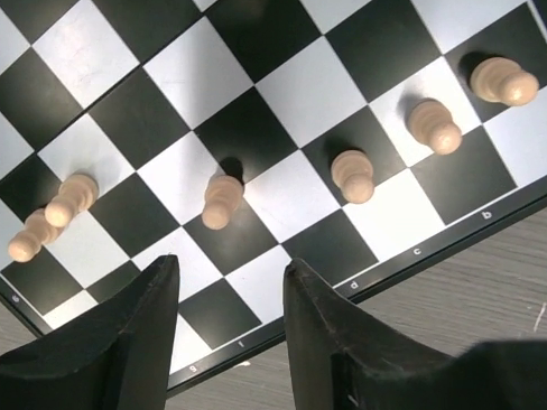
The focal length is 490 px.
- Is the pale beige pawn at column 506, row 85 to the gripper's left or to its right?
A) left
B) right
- B
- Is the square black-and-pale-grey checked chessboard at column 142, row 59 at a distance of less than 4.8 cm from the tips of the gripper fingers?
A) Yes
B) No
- B
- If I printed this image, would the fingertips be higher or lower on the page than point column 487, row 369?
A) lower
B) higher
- B
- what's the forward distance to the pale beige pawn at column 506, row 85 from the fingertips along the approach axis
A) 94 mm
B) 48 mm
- B
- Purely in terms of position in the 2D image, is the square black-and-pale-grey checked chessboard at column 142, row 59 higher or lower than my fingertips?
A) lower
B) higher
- B
